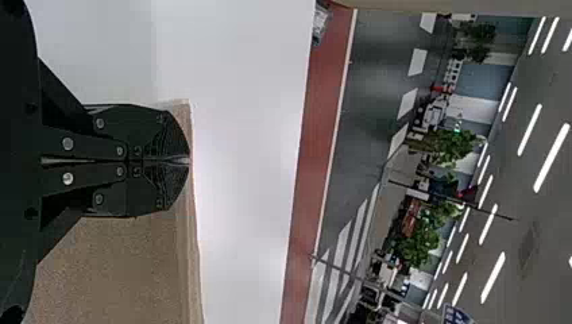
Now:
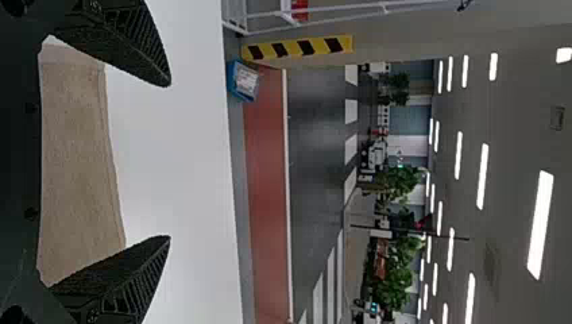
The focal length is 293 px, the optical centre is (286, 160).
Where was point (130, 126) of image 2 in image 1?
[230, 85]
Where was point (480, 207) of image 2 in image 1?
[536, 190]
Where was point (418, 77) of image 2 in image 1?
[509, 31]
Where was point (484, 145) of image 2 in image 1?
[566, 125]
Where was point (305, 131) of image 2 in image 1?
[363, 78]
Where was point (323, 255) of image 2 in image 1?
[355, 204]
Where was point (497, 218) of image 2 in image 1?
[551, 205]
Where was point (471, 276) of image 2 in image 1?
[502, 254]
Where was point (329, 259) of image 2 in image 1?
[360, 209]
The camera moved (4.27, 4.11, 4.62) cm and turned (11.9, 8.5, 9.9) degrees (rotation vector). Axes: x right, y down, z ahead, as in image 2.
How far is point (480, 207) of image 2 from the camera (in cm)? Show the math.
In image 1: (536, 190)
Lens distortion: small
Corrected for the turn = (536, 190) rotated by (-11.9, -8.5, -9.9) degrees = (480, 209)
Disparity in y = 209 − 207 = 2 px, too small to triangulate
Depth ≈ 550.9 cm
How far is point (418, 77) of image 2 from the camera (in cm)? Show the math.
In image 1: (509, 31)
Lens distortion: small
Corrected for the turn = (509, 31) rotated by (-11.9, -8.5, -9.9) degrees = (418, 79)
Disparity in y = 79 − 77 = 2 px, too small to triangulate
Depth ≈ 1052.3 cm
